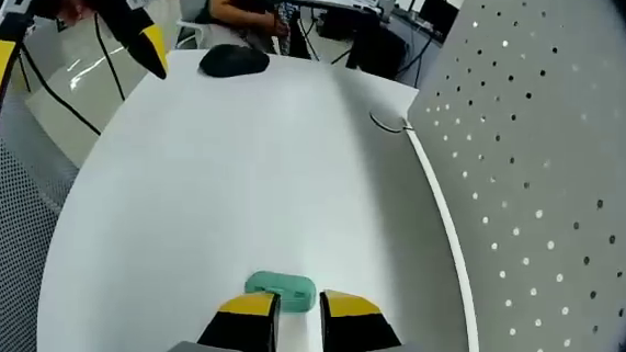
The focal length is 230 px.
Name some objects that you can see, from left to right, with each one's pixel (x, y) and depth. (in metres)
black computer mouse: [224, 60], 0.279 m
green plastic case: [297, 293], 0.136 m

